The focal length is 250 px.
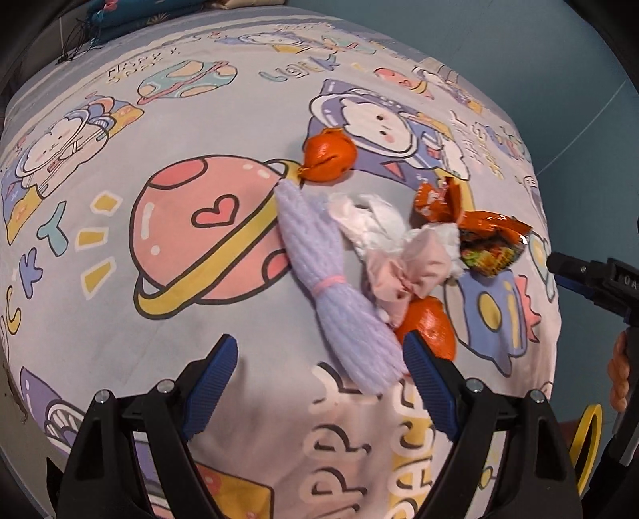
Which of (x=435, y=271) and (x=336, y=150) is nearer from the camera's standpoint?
(x=435, y=271)

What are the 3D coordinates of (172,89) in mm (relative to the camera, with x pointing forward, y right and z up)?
(243, -223, 275)

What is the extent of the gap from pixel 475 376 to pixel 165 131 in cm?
41.5

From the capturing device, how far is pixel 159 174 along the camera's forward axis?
0.182 metres

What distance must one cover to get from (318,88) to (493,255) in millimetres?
348

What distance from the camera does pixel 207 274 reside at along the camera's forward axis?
0.159m

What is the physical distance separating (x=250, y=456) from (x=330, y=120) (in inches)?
14.01

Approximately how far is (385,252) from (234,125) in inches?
8.60

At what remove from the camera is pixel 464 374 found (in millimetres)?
180

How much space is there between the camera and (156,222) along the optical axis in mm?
163

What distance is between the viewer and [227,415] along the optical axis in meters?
0.125

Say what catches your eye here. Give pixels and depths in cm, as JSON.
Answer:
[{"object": "cartoon-print bed sheet", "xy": [159, 120], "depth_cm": 21.1}, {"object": "orange snack wrapper", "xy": [487, 236], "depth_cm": 21.1}, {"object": "pink wad", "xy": [403, 272], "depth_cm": 16.6}]

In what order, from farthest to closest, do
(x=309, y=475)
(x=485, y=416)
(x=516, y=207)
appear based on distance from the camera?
(x=516, y=207) → (x=309, y=475) → (x=485, y=416)

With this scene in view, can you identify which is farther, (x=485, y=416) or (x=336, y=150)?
(x=336, y=150)

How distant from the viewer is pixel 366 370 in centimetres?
13.7

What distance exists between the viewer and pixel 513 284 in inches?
9.83

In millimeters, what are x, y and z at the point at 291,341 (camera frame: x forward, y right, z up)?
(156, -18, -46)

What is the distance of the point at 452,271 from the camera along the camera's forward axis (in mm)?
207
